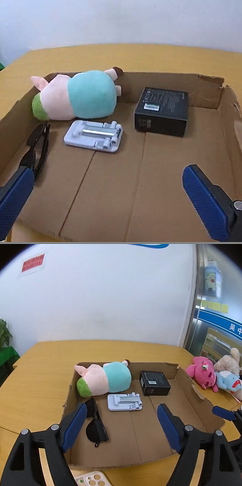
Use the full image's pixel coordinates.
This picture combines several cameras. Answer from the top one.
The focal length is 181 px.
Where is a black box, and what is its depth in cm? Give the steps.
Pixel: (161, 113)
Opposite edges: (135, 108), (188, 115)
Size in pixels = sqrt((188 - 135)^2 + (115 - 108)^2) = 53 px
True size ≈ 9.9 cm
Depth = focal length * true size / size in pixels = 181 * 9.9 / 53 = 33.8 cm
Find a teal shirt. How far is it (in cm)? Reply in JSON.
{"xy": [78, 96], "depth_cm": 34.6}
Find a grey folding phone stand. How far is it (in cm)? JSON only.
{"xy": [94, 136], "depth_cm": 32.9}
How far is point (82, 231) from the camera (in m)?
0.21
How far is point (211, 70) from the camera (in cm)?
54.0
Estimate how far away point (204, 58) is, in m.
0.62
